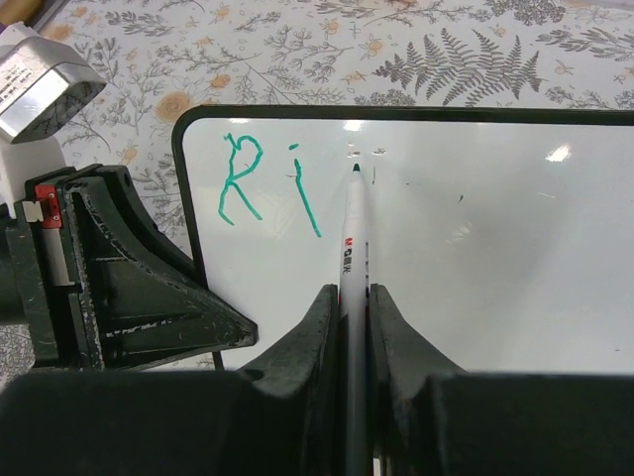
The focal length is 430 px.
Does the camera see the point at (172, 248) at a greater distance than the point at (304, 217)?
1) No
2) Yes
2)
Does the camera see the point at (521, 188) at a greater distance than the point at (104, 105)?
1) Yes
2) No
2)
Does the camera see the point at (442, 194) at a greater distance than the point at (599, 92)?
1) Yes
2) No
2)
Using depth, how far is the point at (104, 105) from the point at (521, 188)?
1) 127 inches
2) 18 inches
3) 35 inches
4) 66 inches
2)
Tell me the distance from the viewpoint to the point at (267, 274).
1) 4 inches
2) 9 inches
2)
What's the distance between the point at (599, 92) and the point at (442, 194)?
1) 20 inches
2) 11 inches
2)
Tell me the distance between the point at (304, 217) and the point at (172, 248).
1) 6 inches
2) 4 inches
2)
